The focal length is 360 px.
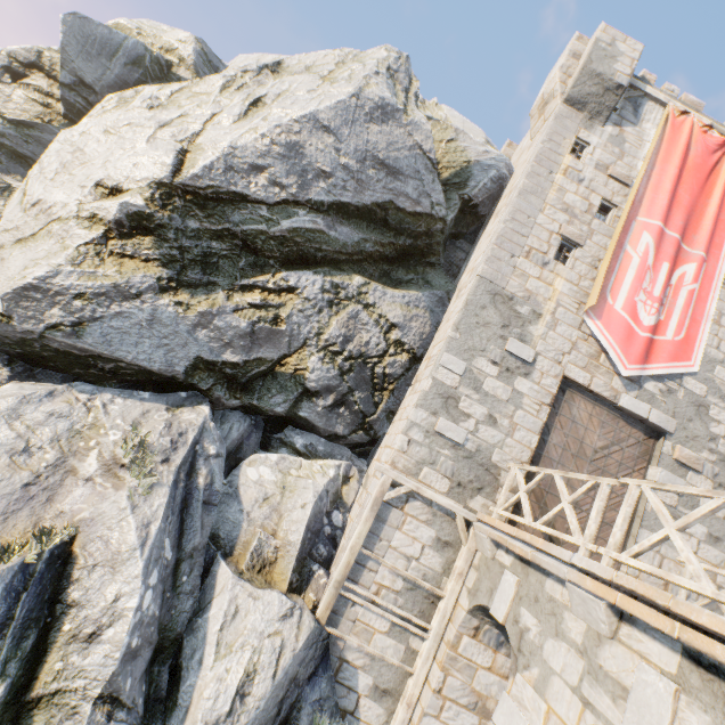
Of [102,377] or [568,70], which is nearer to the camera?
[102,377]

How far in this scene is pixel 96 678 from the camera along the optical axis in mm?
4824

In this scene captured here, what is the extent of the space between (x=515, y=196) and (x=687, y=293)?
5.34 m

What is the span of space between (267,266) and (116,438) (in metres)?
5.04

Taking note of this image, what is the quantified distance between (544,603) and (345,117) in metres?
11.5

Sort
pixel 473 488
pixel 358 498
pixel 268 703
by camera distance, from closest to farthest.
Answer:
pixel 268 703
pixel 473 488
pixel 358 498

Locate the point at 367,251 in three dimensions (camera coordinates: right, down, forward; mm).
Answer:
(152, -3238, 10633)

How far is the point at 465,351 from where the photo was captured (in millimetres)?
8890

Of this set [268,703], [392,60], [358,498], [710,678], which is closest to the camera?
[710,678]

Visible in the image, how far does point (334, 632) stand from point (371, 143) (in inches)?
466

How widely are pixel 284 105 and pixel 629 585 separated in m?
12.0

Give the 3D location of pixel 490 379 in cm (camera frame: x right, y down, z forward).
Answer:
(311, 40, 883)

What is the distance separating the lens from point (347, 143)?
9806 millimetres

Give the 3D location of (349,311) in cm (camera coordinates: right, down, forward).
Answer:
(-35, -136, 977)

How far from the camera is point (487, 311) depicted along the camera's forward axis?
9187 millimetres

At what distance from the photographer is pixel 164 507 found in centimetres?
625

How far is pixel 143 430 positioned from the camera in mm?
6923

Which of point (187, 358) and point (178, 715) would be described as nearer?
point (178, 715)

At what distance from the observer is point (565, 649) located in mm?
4737

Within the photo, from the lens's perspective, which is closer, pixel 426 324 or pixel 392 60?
pixel 426 324

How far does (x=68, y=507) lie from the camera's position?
238 inches

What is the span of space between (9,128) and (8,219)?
544 cm

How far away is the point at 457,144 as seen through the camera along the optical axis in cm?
1298
